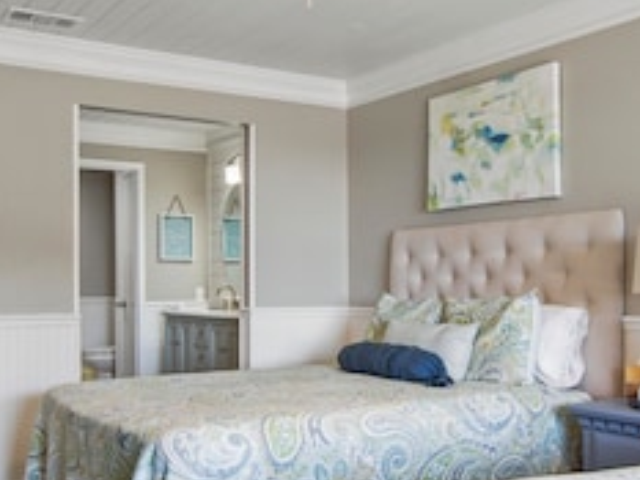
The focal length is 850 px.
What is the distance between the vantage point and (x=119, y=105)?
4.80 m

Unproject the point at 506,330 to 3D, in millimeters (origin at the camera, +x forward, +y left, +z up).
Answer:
(3739, -825, -401)

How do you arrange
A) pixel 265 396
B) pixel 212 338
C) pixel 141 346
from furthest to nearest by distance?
pixel 141 346
pixel 212 338
pixel 265 396

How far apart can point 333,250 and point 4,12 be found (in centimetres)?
241

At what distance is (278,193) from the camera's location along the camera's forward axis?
17.3 feet

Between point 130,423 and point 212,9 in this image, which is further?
point 212,9

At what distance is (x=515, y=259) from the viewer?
417 centimetres

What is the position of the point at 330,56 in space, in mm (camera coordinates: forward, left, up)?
(4868, -62, 1055)

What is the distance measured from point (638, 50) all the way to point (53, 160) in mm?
2992

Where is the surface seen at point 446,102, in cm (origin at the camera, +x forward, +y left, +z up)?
(461, -69, 75)

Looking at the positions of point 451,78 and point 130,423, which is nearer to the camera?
point 130,423

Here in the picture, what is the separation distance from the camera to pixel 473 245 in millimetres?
4395

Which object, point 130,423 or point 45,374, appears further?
point 45,374

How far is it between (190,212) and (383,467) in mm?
4928

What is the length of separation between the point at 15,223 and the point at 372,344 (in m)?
2.00

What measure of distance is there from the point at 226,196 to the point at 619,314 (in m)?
4.34

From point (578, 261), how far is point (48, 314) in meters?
2.76

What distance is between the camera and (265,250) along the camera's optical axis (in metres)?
5.22

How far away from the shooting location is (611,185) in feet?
12.4

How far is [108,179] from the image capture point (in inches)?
318

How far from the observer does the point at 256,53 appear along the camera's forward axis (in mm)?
4815

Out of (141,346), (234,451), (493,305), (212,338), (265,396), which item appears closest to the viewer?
(234,451)

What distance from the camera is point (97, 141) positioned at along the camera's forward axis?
7239 millimetres
